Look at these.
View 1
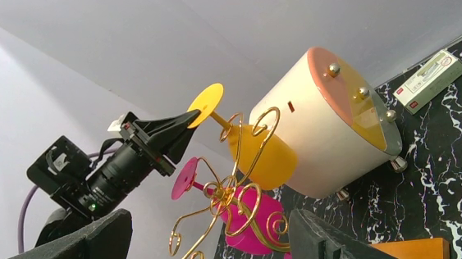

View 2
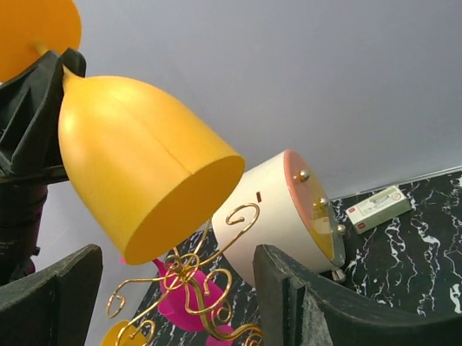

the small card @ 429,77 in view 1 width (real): 61 millimeters
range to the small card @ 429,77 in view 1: 589 millimeters
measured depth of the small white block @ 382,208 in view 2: 685 millimeters
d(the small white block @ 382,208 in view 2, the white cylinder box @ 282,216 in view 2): 260 millimeters
